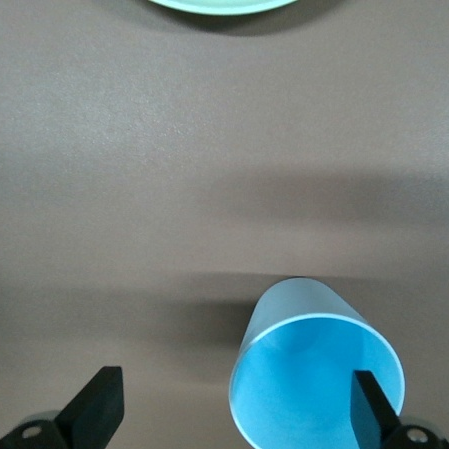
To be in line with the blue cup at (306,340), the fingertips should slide 0.039 metres right.
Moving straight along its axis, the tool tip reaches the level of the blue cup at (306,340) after 0.086 metres.
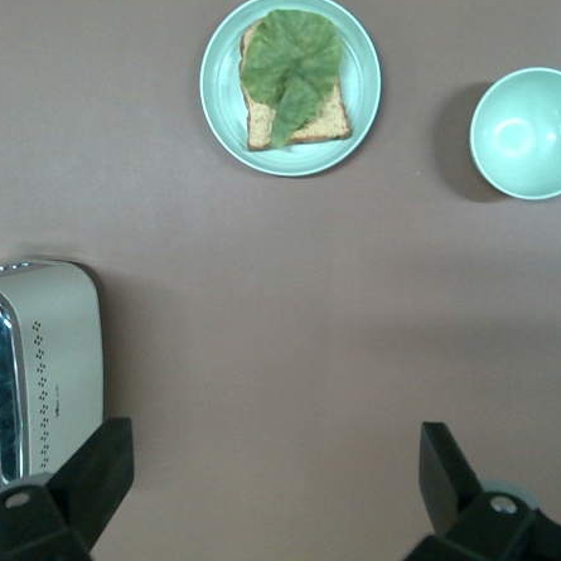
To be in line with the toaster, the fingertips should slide 0.249 metres left.
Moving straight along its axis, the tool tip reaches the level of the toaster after 0.246 metres.
